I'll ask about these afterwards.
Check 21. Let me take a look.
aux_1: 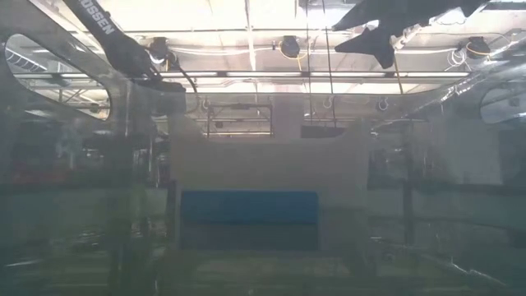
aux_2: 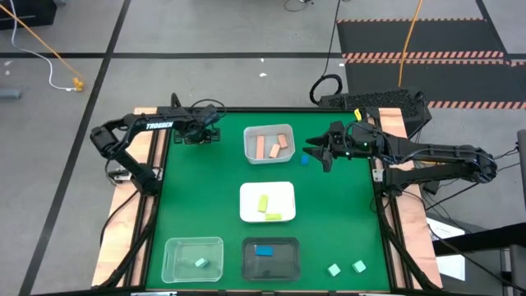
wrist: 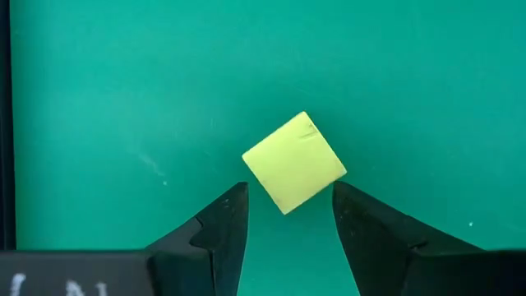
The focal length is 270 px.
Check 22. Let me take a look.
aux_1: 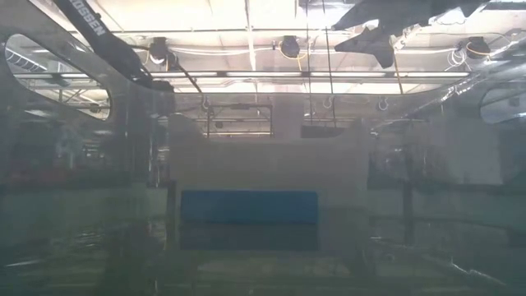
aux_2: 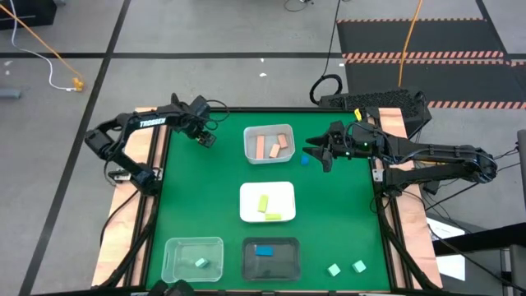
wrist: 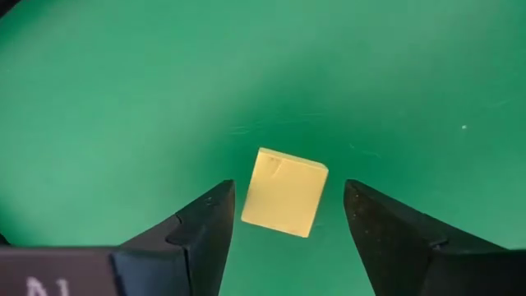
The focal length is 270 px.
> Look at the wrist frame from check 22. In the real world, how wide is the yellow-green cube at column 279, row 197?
1 in.
